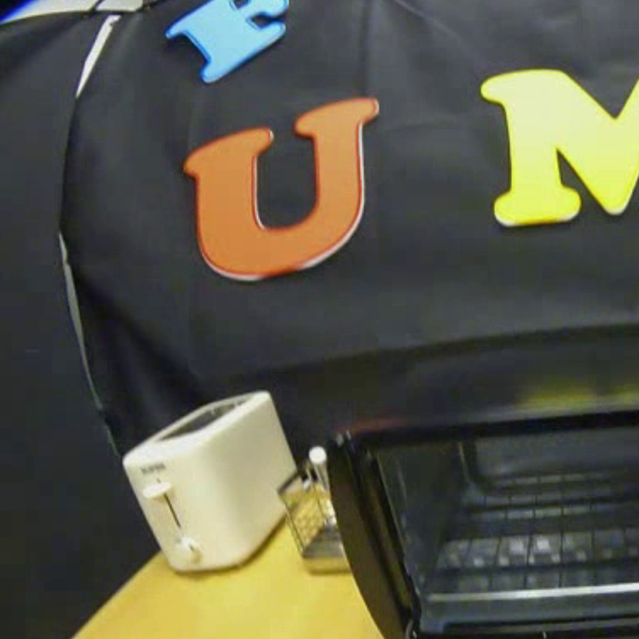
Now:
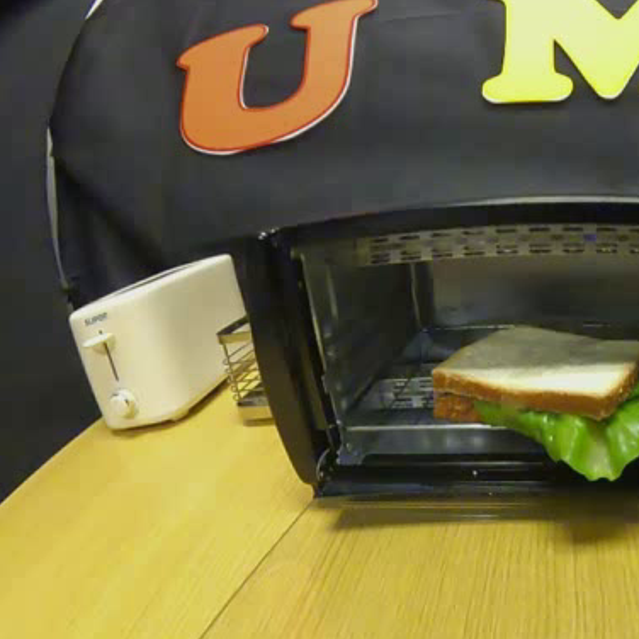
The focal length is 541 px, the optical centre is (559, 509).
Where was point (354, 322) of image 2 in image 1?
[421, 501]
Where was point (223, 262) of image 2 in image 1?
[267, 407]
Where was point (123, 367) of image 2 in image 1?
[184, 515]
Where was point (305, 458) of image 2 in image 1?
[392, 627]
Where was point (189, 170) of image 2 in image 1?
[213, 292]
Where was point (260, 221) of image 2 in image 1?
[299, 366]
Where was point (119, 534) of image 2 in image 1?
out of view
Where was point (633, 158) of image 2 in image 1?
out of view
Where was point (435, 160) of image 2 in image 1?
[457, 291]
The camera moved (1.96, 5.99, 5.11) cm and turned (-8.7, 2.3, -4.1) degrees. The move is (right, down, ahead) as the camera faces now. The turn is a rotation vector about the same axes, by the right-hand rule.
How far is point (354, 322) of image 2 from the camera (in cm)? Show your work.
Same point in image 1: (421, 501)
Lens distortion: too large to triangulate
Estimated depth ≈ 30.5 cm
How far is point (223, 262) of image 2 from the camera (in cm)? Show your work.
Same point in image 1: (267, 407)
Lens distortion: too large to triangulate
Estimated depth ≈ 44.7 cm
